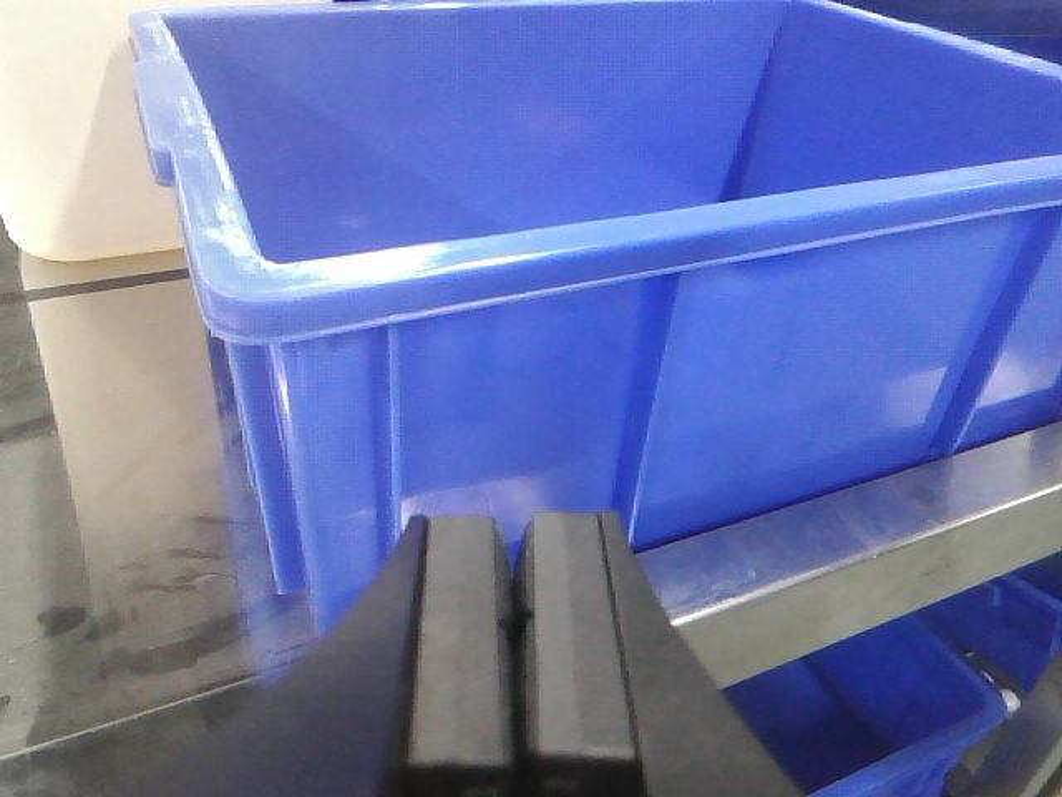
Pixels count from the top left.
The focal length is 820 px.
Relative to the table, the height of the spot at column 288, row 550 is 0.039 m.
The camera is 0.271 m above the table.
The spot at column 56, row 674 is 0.000 m above the table.
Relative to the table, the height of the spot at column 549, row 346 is 0.119 m.
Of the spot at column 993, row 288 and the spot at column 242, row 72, the spot at column 242, row 72 is higher.
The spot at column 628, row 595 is 0.192 m above the table.
